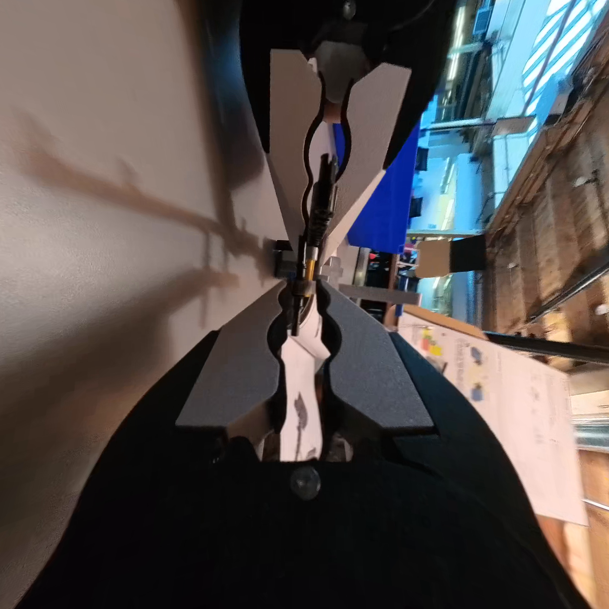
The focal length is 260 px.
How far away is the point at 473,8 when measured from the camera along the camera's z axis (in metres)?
4.604

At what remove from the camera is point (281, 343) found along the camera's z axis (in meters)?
0.106

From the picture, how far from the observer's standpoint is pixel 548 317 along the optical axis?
4.524 meters

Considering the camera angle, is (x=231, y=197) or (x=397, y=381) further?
(x=231, y=197)

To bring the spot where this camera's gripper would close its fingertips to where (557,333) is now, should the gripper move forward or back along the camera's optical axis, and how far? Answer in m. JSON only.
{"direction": "forward", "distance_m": 4.169}

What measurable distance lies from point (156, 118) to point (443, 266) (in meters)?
2.114

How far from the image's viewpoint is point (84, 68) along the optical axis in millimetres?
81

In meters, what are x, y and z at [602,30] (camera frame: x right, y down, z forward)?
(3.904, -3.596, 3.351)

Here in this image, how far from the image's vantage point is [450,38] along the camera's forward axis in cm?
10.9

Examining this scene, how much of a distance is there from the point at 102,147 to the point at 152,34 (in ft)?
0.174

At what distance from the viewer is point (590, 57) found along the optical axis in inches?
141.63

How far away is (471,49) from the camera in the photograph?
498.0 centimetres

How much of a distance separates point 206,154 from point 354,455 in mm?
150

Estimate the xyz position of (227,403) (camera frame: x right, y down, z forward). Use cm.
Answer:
(-2.1, 2.7, 6.8)

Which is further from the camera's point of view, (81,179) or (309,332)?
(309,332)

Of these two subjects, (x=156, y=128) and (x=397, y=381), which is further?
(x=156, y=128)

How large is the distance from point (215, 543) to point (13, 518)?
0.285 feet

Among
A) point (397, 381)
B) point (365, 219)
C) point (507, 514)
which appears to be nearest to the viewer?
point (507, 514)

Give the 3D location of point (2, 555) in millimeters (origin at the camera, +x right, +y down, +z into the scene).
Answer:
(-91, 75, 77)

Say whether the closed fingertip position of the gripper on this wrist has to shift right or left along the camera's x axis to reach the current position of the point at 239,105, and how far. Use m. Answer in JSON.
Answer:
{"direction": "left", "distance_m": 0.039}

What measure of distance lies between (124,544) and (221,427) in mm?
25

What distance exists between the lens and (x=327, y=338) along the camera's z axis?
105 millimetres

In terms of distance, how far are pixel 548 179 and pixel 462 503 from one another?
22.947ft

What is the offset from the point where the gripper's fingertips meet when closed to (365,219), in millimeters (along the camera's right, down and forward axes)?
(102, -128, 276)

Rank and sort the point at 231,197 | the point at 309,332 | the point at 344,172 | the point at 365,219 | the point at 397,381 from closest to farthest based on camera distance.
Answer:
1. the point at 397,381
2. the point at 344,172
3. the point at 231,197
4. the point at 309,332
5. the point at 365,219

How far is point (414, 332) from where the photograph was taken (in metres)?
0.496

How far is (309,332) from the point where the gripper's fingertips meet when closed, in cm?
11.9
